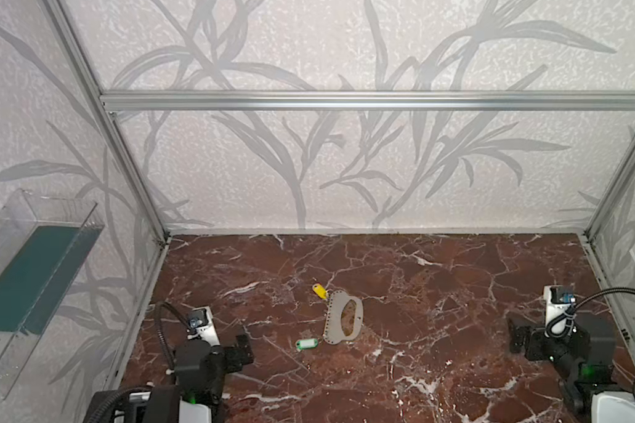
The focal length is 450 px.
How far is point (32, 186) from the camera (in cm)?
80.0
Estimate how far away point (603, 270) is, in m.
1.222
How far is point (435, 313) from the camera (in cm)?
107.8
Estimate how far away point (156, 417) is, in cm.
49.2
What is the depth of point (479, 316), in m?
1.071
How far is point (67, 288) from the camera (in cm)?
70.4
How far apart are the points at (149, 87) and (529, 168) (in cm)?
90.0
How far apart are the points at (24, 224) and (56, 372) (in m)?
0.287
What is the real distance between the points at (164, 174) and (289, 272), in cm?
39.3
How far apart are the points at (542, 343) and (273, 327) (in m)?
0.576
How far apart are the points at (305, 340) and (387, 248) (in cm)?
34.3
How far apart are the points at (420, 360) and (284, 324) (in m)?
0.322
